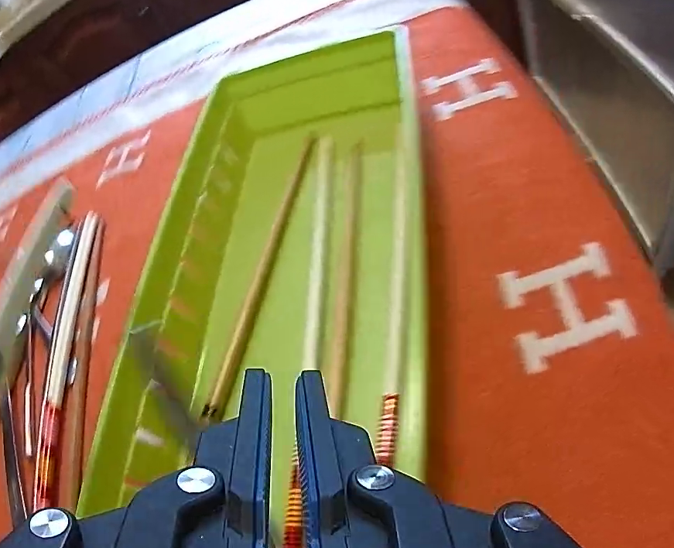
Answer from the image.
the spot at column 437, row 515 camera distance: 0.072 m.
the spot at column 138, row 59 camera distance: 0.488 m.
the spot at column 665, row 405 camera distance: 0.133 m.
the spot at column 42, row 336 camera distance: 0.260 m.
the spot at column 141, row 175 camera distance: 0.321 m.
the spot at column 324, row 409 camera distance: 0.103 m.
